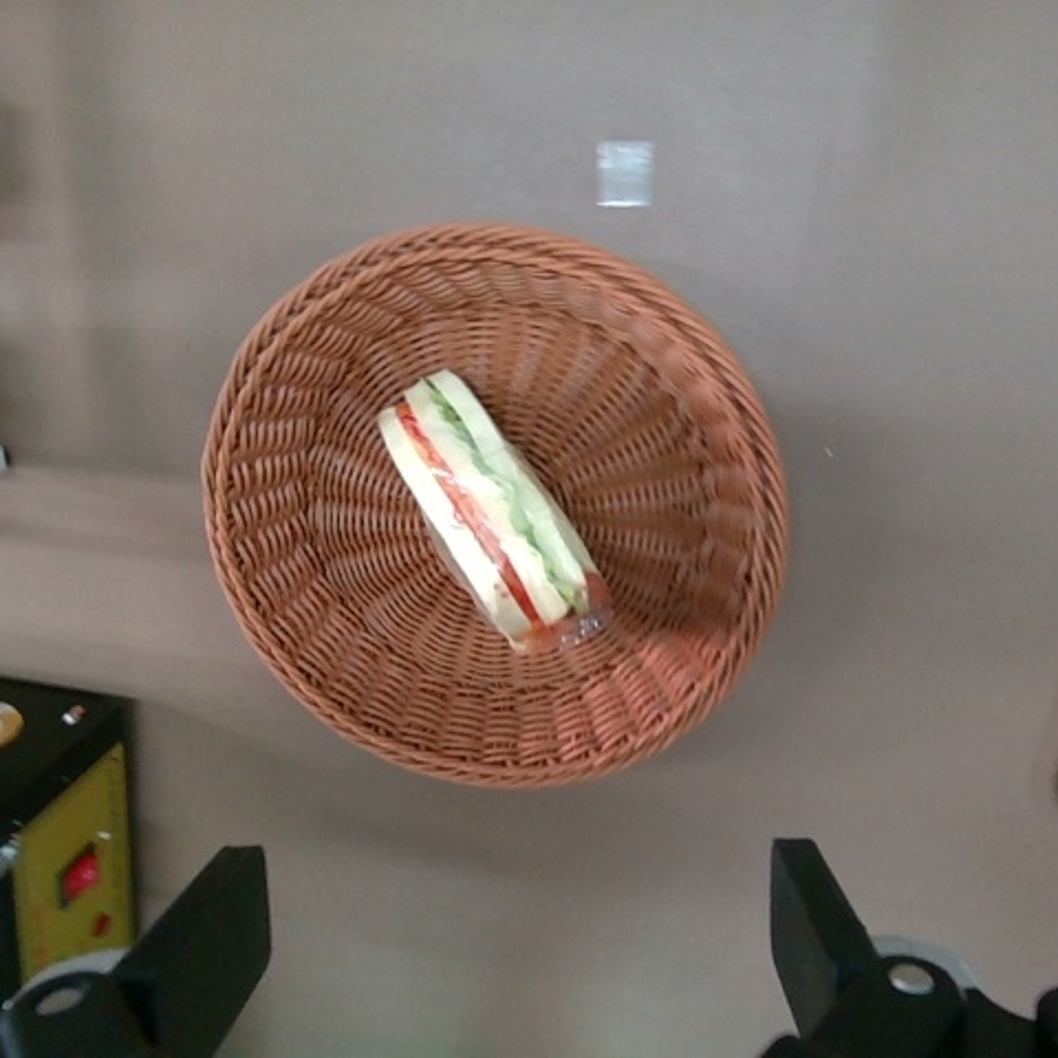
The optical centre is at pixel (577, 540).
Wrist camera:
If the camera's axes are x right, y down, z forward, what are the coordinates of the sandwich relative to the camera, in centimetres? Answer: (-3.5, 0.0, 37.6)
